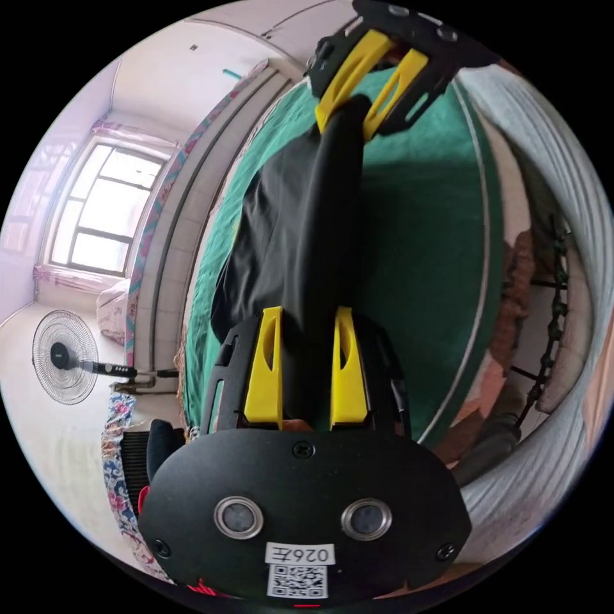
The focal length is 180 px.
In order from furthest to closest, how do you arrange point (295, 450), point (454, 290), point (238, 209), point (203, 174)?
point (203, 174)
point (238, 209)
point (454, 290)
point (295, 450)

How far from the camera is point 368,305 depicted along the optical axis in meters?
0.202

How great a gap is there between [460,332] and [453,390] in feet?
0.194

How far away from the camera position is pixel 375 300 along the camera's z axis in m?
0.198

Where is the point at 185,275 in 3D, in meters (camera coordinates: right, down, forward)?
(-1.017, -0.312, 1.247)

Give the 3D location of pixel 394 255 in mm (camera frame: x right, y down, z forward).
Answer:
(98, -66, 186)

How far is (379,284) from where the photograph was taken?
0.196m

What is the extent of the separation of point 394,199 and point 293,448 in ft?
0.850

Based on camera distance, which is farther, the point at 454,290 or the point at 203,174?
the point at 203,174

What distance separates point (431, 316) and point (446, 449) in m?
0.166

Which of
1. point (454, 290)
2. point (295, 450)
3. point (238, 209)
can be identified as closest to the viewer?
point (295, 450)

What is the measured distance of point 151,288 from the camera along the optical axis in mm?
1066

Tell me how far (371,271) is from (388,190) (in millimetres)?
116

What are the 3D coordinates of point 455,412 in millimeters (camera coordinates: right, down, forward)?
(154, 104, 135)

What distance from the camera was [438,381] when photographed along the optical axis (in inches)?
5.71

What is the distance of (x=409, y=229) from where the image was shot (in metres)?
0.176

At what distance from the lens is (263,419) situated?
0.062 m

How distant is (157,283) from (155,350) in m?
0.584

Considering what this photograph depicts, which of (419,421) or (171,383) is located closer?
(419,421)

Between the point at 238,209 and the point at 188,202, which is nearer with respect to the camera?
the point at 238,209

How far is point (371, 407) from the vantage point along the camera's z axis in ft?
0.215

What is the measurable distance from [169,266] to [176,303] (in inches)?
12.29

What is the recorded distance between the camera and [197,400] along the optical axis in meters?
0.654
